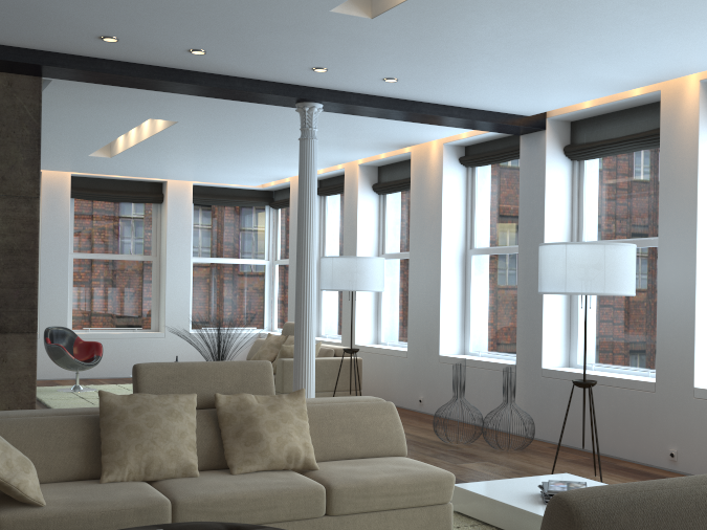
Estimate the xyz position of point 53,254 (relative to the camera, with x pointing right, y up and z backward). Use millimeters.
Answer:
(-4321, 155, -13587)

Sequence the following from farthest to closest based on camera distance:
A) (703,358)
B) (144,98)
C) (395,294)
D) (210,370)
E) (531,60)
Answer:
(395,294) → (144,98) → (703,358) → (531,60) → (210,370)

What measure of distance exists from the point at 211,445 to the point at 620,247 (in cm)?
320

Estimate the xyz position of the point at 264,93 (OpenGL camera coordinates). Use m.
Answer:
(-0.70, 1.34, -7.37)

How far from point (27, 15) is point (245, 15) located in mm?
1341

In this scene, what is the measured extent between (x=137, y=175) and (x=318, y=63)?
752cm

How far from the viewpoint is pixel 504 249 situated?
9.69 m

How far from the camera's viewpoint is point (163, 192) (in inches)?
572

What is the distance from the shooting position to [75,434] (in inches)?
185

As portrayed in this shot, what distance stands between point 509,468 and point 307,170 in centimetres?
289

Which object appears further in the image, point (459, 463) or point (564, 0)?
point (459, 463)

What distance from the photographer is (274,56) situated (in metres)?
6.60

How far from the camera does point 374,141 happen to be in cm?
1020

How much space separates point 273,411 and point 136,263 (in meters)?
9.88

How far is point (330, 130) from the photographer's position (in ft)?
31.3

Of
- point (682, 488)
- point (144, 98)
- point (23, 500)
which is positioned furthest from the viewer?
point (144, 98)

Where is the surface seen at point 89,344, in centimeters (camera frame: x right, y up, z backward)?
(-350, -105, -1244)

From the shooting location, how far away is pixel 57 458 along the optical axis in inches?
181

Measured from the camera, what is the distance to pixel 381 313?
12040 mm

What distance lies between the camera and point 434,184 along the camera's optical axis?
10361mm

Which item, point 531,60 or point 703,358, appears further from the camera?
point 703,358

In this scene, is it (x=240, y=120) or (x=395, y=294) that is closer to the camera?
(x=240, y=120)

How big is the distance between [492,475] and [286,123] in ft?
13.5
